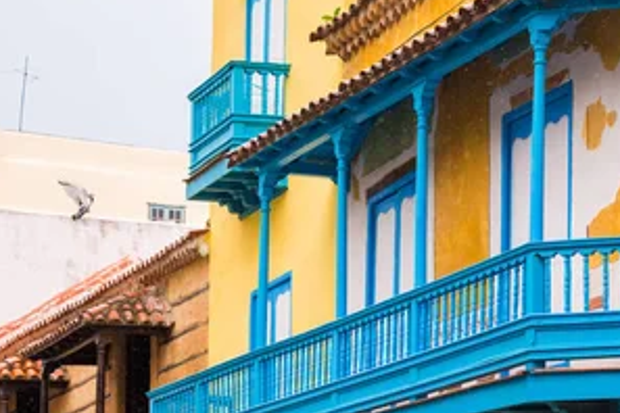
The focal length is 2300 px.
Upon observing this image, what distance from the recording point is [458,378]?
14.0 m

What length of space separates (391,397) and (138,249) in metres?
18.4

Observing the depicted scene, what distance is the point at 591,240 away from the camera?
1315 cm

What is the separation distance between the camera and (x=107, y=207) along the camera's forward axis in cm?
3770

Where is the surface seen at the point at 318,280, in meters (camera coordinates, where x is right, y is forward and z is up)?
(0.07, 19.38, -0.62)

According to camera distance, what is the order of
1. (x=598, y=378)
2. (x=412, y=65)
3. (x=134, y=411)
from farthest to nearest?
(x=134, y=411), (x=412, y=65), (x=598, y=378)

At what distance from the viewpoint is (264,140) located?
60.1ft

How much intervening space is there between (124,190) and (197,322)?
1593cm

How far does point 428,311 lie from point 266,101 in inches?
245

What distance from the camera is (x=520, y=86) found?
51.5 feet

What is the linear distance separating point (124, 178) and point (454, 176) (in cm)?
2171

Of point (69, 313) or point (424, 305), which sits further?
point (69, 313)

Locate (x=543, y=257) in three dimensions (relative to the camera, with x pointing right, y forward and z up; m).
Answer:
(1.34, 13.29, -0.29)

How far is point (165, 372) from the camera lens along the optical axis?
22838 millimetres

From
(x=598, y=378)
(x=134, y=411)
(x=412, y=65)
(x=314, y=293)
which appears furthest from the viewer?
(x=134, y=411)

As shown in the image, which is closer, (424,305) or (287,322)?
(424,305)

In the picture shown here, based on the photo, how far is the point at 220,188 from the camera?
68.3ft

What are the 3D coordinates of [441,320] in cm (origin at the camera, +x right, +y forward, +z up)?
(83, 1459, -72)

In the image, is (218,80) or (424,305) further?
(218,80)

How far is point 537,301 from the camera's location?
13249 millimetres

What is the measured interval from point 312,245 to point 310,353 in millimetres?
2935

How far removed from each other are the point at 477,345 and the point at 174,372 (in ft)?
30.0

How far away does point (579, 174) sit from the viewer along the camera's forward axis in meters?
14.8
